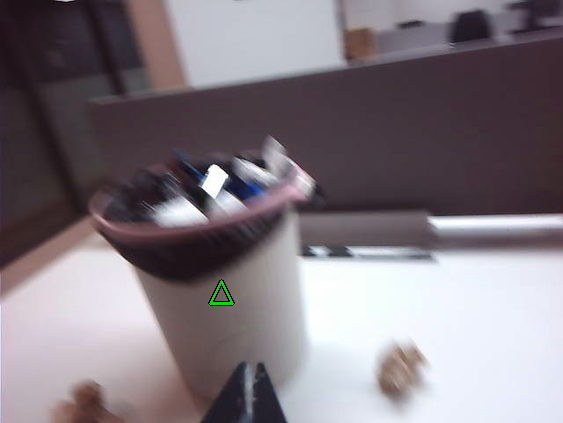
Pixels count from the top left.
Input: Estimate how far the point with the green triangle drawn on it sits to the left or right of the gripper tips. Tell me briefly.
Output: About 2.6 inches left, I think.
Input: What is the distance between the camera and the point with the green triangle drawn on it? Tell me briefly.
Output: Somewhere near 16.8 inches.
